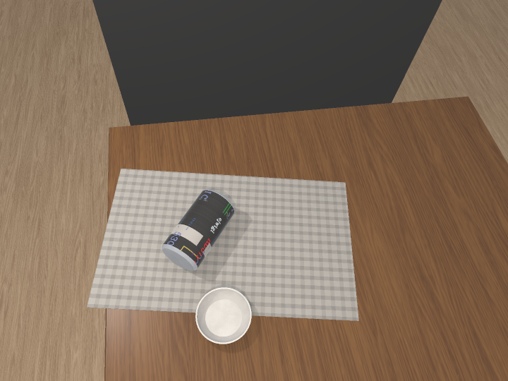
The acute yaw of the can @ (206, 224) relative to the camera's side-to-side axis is 61°.
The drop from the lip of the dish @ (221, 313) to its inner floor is 0.7in.
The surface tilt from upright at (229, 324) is 90°.
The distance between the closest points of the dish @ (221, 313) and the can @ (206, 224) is 1.6in.
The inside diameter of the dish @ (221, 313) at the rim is 3.1in.
